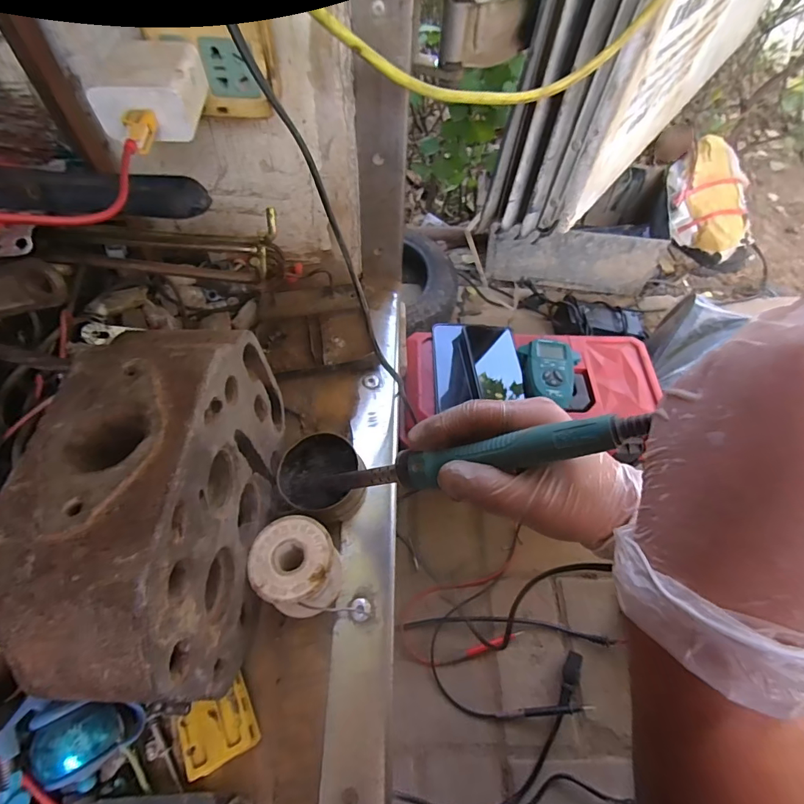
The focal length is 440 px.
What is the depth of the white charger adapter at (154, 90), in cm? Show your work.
Endpoints: (84, 90), (209, 90)
Actual size ~ 7.7 cm
Size in pixels = 209 - 84 = 125 px
Distance = focal length * actual size / size in pixels = 440 * 7.7 / 125 = 27.1 cm
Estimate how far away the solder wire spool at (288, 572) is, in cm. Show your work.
Endpoints: (294, 514), (294, 618)
Actual size ~ 7.1 cm
Size in pixels = 618 - 514 = 104 px
Distance = focal length * actual size / size in pixels = 440 * 7.1 / 104 = 30.0 cm
